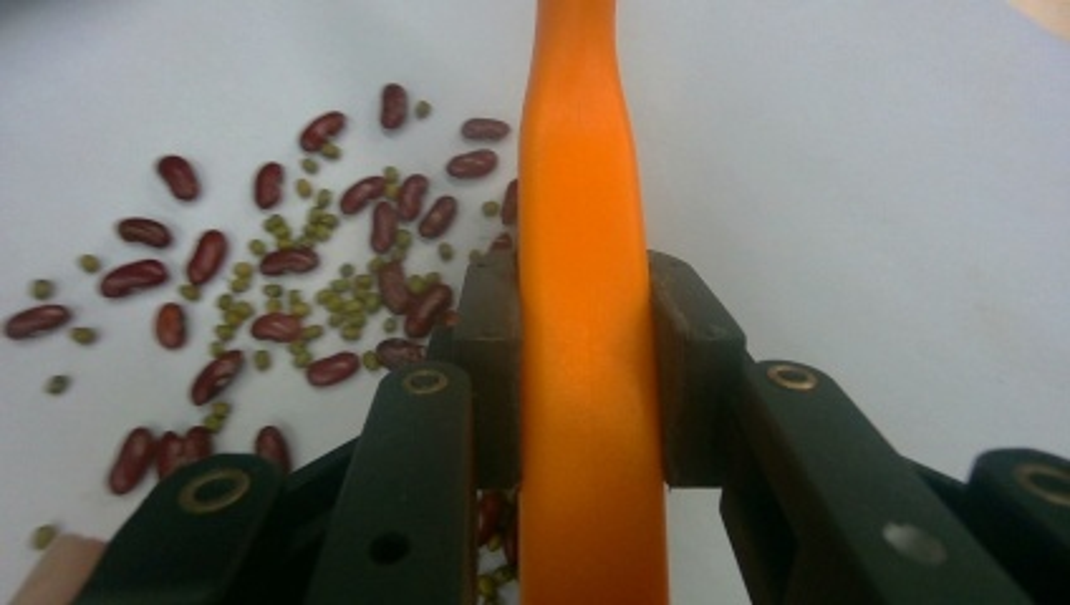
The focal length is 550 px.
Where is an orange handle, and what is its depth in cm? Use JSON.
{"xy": [591, 490], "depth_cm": 7.5}
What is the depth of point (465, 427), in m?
0.06
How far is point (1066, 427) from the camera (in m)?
0.17
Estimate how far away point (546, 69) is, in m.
0.08
